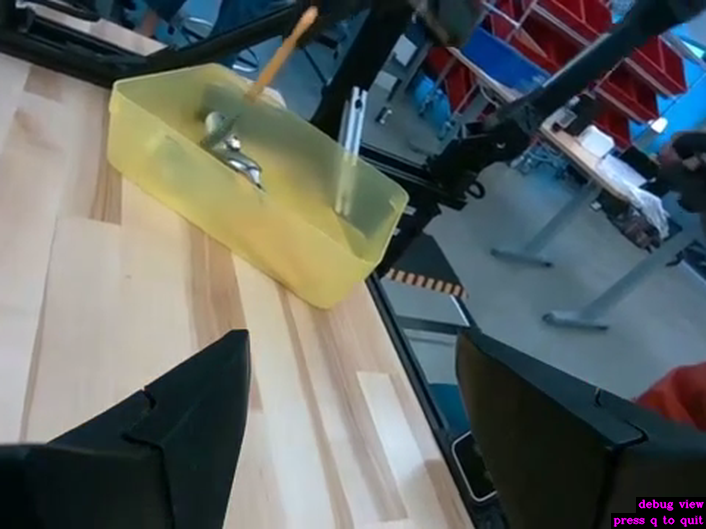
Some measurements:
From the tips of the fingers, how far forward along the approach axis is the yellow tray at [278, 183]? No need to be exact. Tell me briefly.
The yellow tray at [278, 183]: 43 cm.
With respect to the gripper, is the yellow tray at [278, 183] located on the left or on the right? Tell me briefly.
Easy: left.
